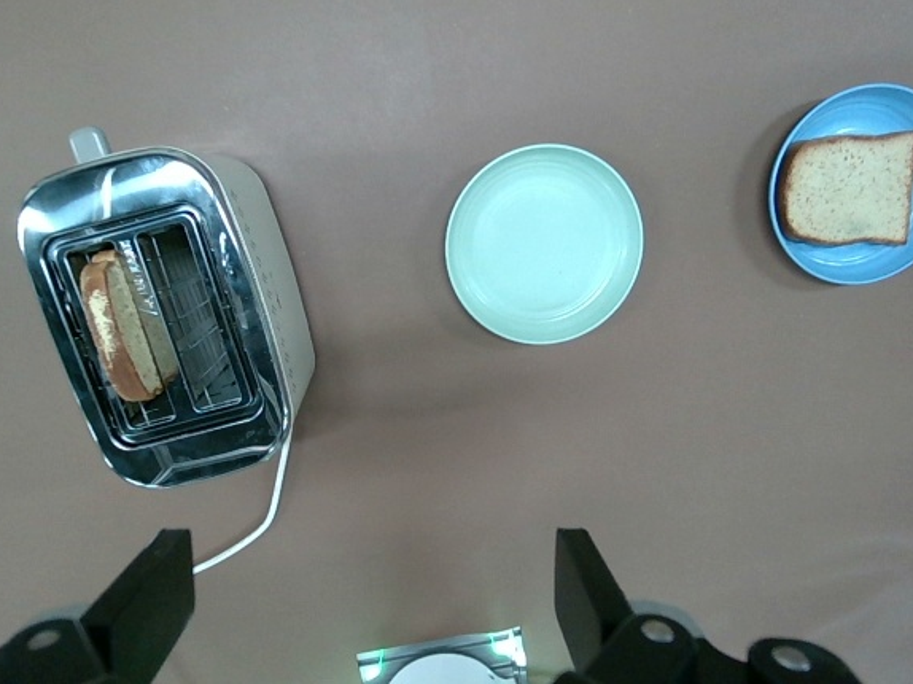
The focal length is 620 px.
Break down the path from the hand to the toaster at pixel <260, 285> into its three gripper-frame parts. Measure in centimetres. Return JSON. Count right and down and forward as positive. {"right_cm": -10.5, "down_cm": -5.4, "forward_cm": 29.9}
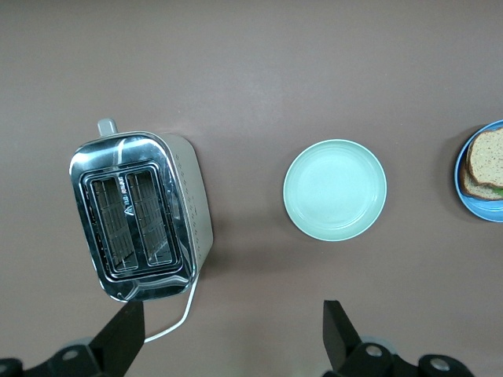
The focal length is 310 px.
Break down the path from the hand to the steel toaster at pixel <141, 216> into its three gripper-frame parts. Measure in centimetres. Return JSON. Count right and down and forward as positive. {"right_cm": -15.3, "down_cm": -0.2, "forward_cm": 27.9}
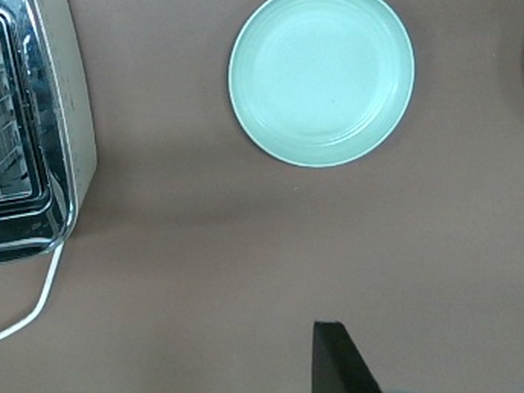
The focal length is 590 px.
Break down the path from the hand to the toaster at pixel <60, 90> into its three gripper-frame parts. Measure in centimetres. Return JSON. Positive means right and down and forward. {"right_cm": -8.4, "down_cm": -5.2, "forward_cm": 31.2}
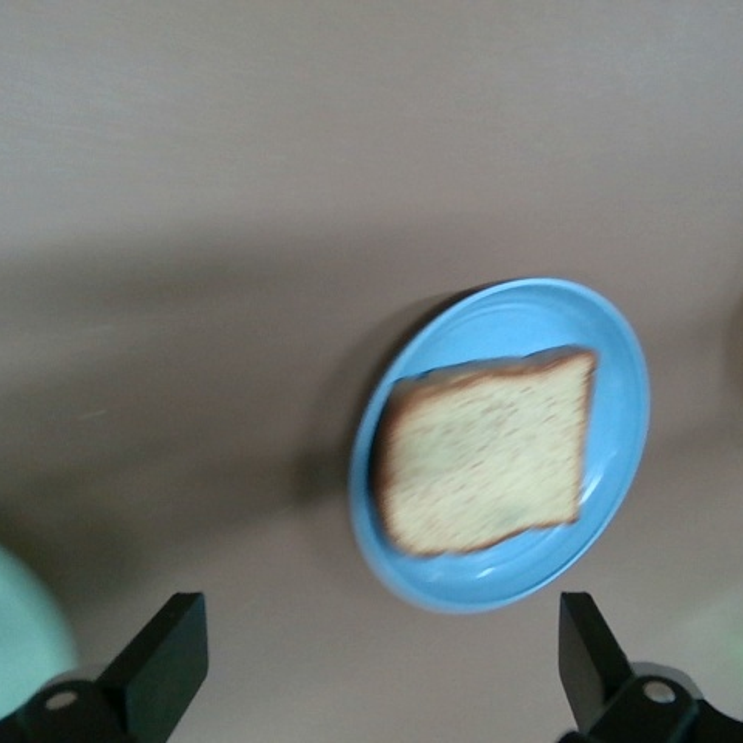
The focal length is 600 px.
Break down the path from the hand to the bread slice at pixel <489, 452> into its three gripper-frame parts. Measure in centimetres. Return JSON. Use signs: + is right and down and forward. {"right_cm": 4.7, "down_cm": -0.6, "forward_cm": 17.0}
